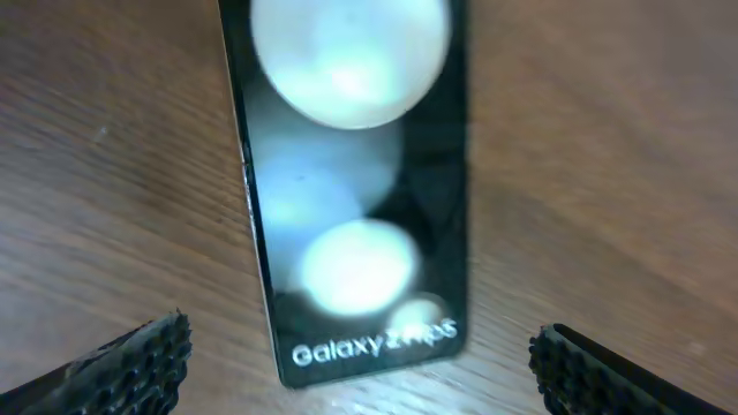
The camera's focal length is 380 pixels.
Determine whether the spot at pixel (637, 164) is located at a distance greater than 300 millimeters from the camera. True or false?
False
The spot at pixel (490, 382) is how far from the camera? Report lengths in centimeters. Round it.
16 centimeters
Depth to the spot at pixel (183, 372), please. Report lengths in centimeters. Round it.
9 centimeters
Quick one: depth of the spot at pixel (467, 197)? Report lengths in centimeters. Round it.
13 centimeters
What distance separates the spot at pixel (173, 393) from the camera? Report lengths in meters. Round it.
0.09 meters
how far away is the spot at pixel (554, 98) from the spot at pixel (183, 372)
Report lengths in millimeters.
142 millimeters
